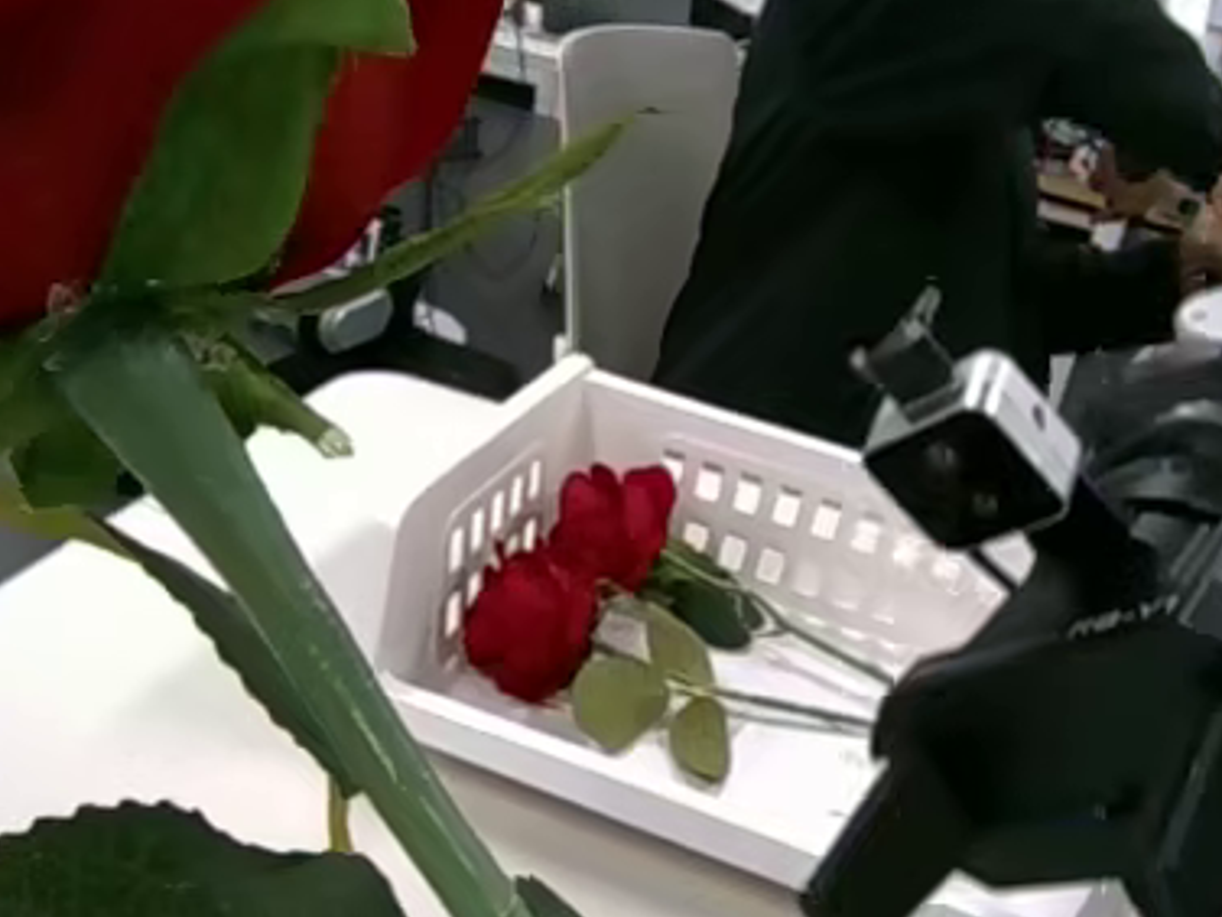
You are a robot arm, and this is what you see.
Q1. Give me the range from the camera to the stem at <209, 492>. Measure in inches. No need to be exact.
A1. 3 in or so.

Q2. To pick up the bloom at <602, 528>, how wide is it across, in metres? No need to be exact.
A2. 0.06 m wide.

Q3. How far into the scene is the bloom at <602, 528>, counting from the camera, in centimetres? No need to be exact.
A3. 70 cm, roughly.

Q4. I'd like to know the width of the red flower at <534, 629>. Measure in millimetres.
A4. Somewhere near 62 mm.

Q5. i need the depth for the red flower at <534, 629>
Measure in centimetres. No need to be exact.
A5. That's 63 cm.

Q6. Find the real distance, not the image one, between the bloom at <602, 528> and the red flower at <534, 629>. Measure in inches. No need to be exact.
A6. The distance is about 3 in.

